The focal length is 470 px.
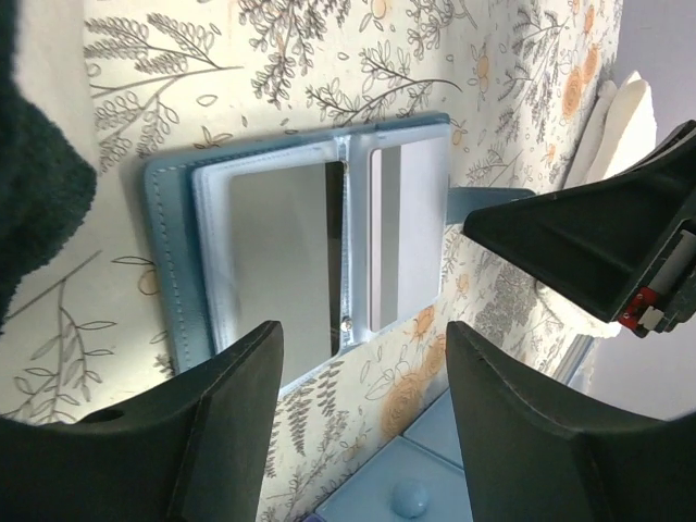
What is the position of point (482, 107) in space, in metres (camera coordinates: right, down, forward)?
(0.077, -0.089, 0.266)

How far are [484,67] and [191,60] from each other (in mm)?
177

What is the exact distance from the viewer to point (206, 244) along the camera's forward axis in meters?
0.14

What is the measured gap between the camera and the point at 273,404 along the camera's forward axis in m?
0.13

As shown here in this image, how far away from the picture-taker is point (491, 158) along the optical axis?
29.0cm

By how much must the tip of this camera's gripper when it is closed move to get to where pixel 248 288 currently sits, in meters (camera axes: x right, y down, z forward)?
(-0.039, -0.011, 0.011)

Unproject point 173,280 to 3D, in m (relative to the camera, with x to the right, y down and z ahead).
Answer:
(-0.052, 0.006, 0.142)

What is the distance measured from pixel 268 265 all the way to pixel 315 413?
0.09 metres

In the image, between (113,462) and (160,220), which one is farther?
(160,220)

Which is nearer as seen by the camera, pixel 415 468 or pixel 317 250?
pixel 317 250

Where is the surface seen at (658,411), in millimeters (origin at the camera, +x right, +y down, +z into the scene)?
(501, 243, 719)

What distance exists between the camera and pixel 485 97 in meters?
0.27

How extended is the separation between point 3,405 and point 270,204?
0.09 meters

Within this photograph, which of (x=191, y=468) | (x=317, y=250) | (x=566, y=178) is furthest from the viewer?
(x=566, y=178)

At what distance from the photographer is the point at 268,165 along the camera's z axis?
153mm

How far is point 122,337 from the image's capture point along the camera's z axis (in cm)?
14.2

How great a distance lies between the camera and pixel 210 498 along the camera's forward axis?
8.1 centimetres

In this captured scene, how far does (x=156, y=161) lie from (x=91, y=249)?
0.097 feet

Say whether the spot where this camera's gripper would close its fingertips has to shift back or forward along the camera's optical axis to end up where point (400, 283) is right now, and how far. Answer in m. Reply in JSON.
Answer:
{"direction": "forward", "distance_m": 0.079}

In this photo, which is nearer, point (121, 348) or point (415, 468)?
point (121, 348)

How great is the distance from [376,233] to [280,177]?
0.196 feet

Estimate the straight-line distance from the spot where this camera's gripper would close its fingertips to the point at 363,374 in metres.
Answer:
0.10

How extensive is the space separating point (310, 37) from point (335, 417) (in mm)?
173

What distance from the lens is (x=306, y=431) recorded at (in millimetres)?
221

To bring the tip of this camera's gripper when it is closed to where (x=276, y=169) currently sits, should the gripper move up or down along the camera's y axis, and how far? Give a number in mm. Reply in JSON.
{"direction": "up", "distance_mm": 51}

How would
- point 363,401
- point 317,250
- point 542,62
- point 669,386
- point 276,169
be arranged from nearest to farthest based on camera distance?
point 276,169, point 317,250, point 363,401, point 542,62, point 669,386

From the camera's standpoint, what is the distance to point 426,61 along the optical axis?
0.22m
